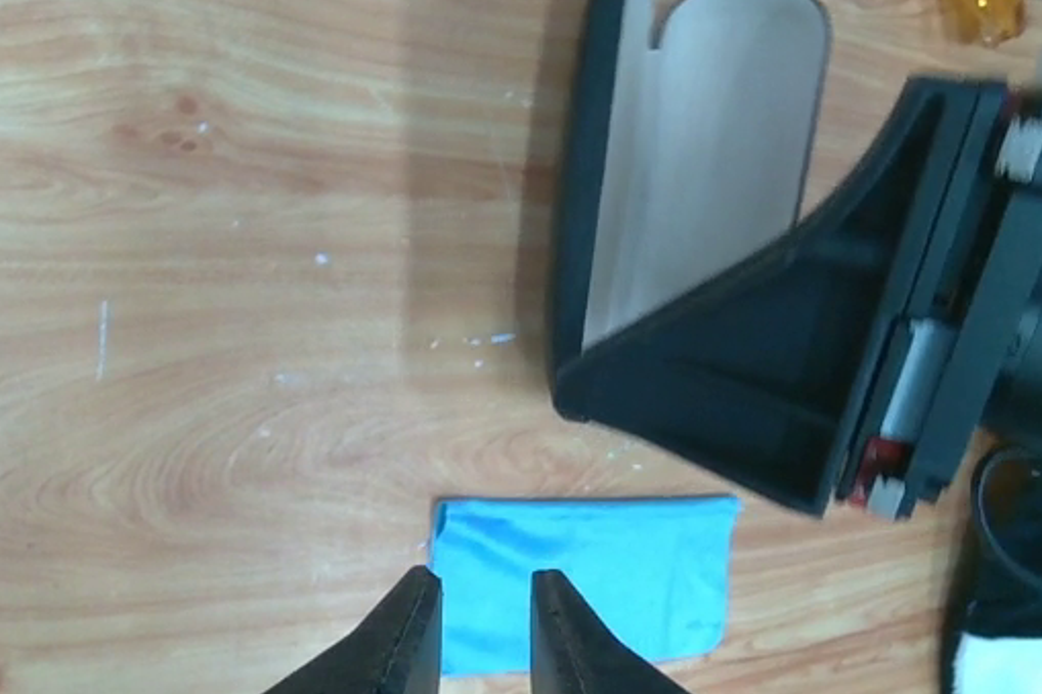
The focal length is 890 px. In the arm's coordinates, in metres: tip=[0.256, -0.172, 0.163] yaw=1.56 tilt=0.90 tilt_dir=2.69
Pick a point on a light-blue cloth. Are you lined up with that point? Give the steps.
Light-blue cloth: pixel (639, 547)
Going straight down, the gripper lands at: (267, 489)
Gap right in the image ~ 0.148 m
Gap up in the image ~ -0.028 m
Image right, in the arm's axes = (cos(yaw), sin(yaw)) = (cos(1.56), sin(1.56)) = (0.011, 1.000)
Image up, in the arm's axes = (-sin(yaw), cos(yaw)) = (-1.000, 0.011)
Move = gap right * image right + gap up * image up = 0.148 * (0.011, 1.000) + (-0.028) * (-1.000, 0.011) = (0.030, 0.148) m
Target = tip + move = (0.256, -0.172) + (0.030, 0.148) = (0.286, -0.024) m
Distance to move = sqrt(0.030**2 + 0.148**2) = 0.151 m
Lined up (within 0.02 m)? 0.151 >= 0.02, so no
